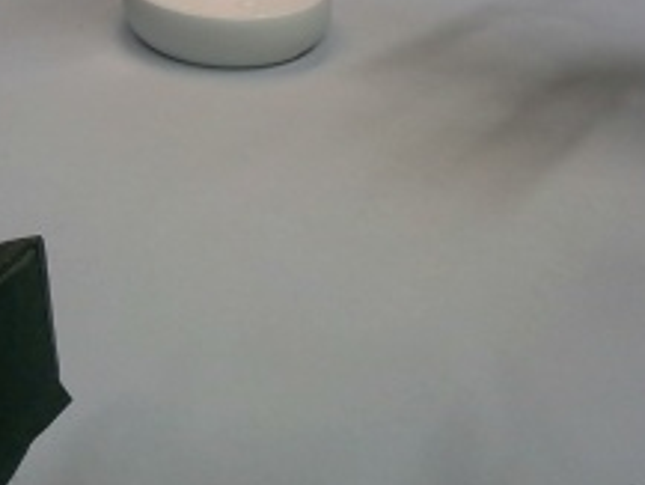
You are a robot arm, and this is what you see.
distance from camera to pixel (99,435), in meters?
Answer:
0.176 meters
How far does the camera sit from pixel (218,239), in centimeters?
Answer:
24.1 centimeters
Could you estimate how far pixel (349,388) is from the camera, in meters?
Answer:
0.197 meters
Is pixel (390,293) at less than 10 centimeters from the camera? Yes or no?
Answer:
no
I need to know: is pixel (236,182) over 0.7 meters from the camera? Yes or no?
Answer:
no
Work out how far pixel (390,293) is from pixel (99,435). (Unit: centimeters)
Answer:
10.7 centimeters
